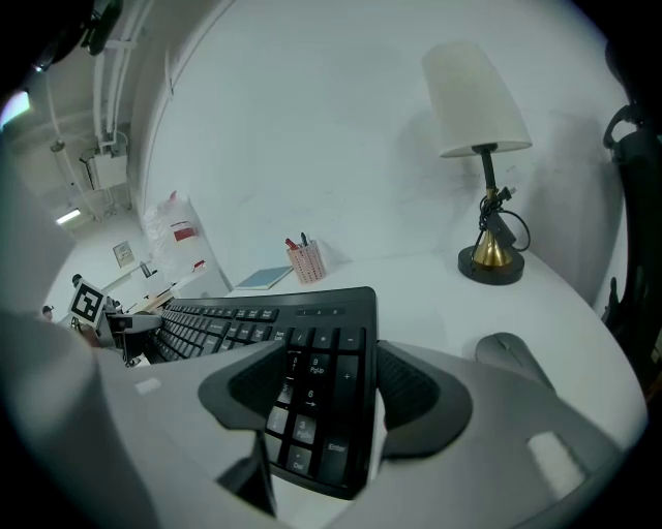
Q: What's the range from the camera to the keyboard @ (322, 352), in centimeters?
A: 10.2 cm
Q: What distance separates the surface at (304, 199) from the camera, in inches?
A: 17.3 in
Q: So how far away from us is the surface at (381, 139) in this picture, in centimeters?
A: 29.4 cm
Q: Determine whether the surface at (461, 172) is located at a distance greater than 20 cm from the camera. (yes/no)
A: yes
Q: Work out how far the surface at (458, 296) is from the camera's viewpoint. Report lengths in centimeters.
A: 20.6 cm
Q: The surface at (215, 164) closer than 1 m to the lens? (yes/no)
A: yes
